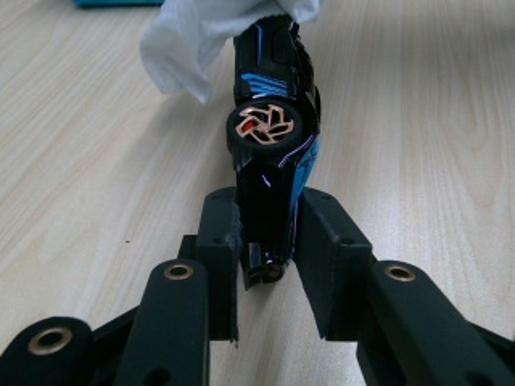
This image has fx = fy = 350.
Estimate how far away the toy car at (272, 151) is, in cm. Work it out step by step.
True span ≈ 2.1 cm
Edge pixels: (230, 151), (316, 151)
Span in pixels = 316 - 230 = 86 px
Distance from the camera = focal length * true span / span in pixels = 350 * 2.1 / 86 = 8.5 cm
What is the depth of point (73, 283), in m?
0.14
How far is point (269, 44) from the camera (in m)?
0.10
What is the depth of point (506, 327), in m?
0.12
